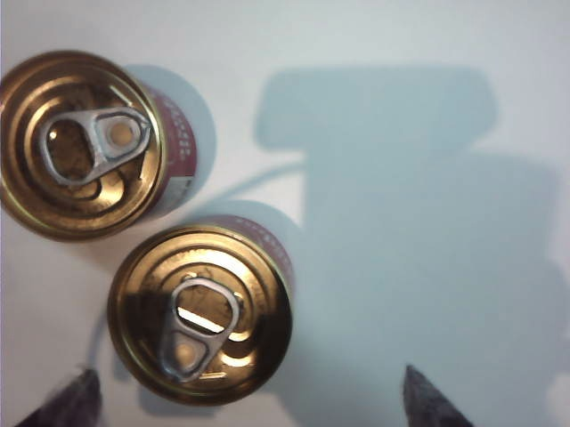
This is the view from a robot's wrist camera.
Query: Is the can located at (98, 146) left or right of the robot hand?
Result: left
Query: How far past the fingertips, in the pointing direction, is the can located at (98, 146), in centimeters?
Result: 4.5
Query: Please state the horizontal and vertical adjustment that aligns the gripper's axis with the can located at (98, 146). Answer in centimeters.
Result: left 4.7 and up 3.7
